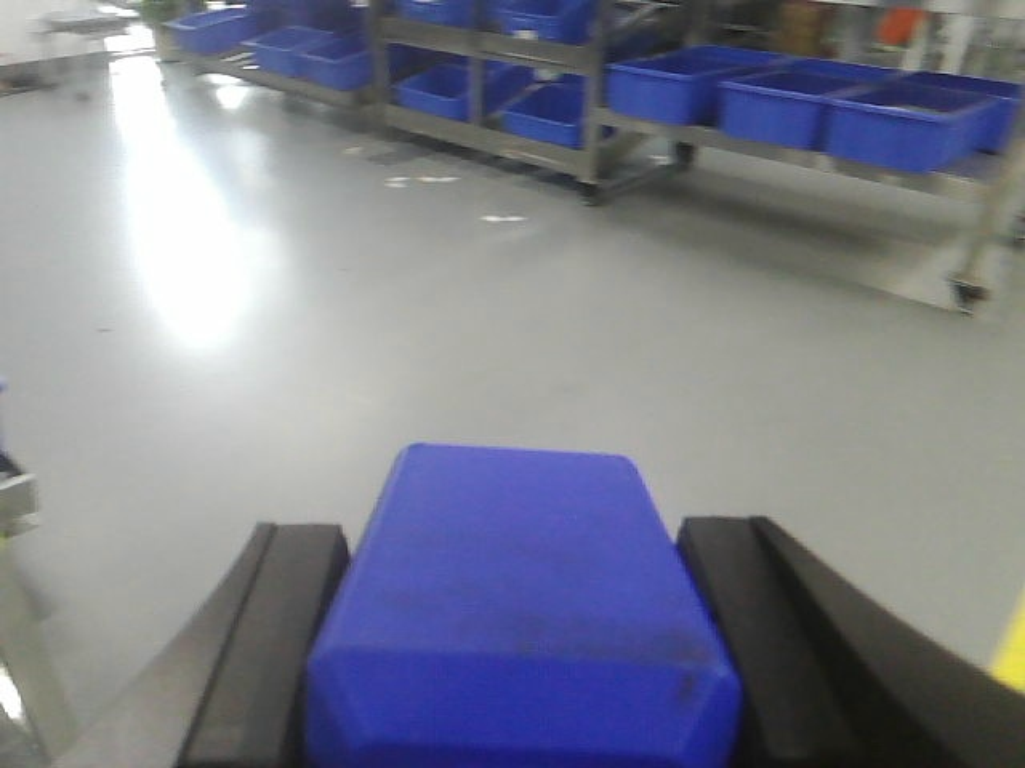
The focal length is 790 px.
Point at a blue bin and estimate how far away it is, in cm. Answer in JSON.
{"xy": [905, 127], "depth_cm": 227.0}
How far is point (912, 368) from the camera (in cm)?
211.3
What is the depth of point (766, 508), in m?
1.639
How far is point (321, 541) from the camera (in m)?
0.104
